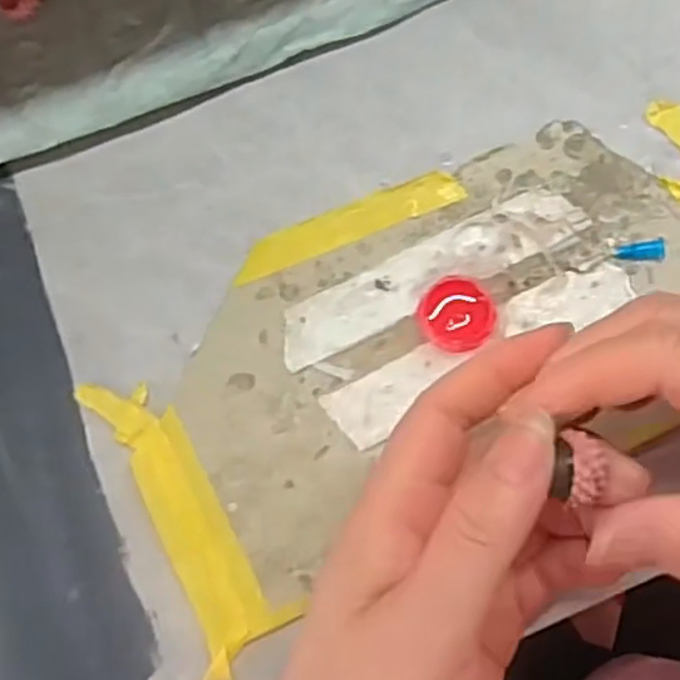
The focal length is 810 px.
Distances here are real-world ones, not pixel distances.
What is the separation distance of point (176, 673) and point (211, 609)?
2.4cm

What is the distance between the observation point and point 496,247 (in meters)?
0.29

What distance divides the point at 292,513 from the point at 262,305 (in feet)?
0.25

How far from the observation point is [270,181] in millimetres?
321

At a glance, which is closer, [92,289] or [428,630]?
[428,630]

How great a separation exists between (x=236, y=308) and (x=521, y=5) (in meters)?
0.17

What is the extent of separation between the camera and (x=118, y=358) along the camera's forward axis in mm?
311

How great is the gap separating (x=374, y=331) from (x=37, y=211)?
0.14 m

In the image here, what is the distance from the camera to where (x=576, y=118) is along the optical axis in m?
0.30

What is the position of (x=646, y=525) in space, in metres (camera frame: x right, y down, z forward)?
(0.076, 0.045, 0.191)

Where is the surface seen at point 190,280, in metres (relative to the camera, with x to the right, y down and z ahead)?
(-0.055, -0.023, 0.316)

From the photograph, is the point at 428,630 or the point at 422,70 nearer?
the point at 428,630

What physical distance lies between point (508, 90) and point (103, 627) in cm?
24.4

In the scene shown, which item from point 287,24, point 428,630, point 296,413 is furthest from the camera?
point 287,24

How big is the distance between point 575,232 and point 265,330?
120 mm

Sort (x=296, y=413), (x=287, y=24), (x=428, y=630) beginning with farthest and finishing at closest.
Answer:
(x=287, y=24) → (x=296, y=413) → (x=428, y=630)

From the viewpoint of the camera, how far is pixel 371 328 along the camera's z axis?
29.5 centimetres

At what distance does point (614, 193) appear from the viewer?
0.960 ft

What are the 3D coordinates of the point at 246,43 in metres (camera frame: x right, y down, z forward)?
(-0.035, -0.116, 0.317)

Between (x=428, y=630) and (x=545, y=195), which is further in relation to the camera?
(x=545, y=195)

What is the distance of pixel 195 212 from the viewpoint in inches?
12.68

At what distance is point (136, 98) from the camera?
320mm

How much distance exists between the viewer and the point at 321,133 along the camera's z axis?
12.69 inches
